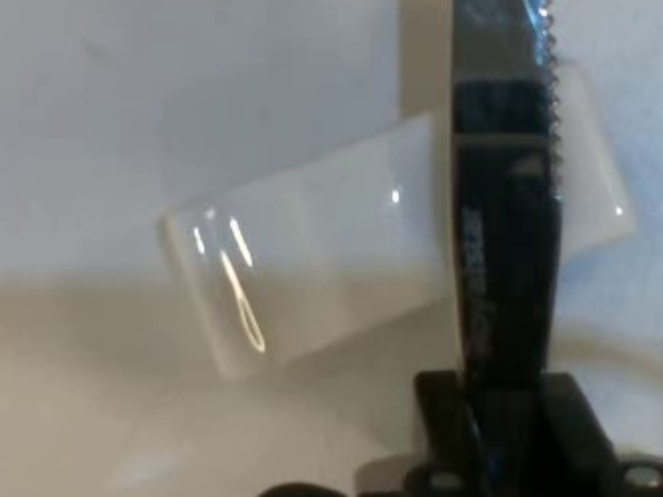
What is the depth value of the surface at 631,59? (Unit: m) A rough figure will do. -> 0.21 m
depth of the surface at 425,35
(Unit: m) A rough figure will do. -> 0.21 m
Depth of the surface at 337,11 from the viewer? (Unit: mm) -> 216 mm
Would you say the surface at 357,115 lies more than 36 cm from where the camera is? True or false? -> false
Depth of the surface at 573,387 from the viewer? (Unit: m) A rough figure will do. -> 0.17 m
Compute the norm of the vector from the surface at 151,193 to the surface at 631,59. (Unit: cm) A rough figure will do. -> 9 cm
